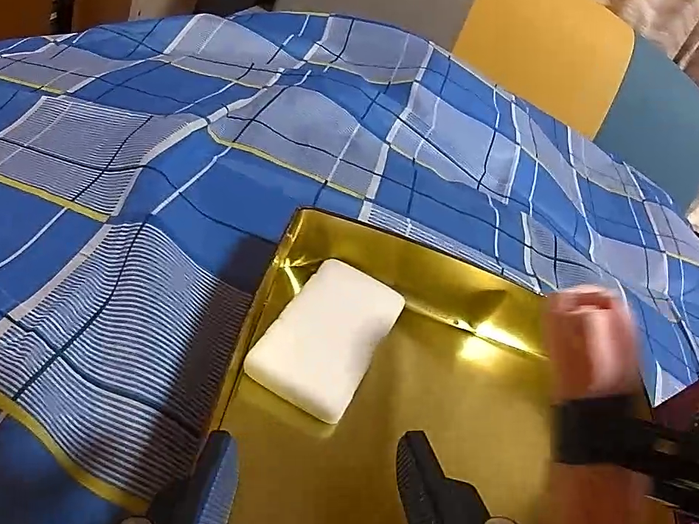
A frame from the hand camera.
For my lab report, what is the width of the white block seen at (315, 353)? I need it in cm. Number only.
5.6
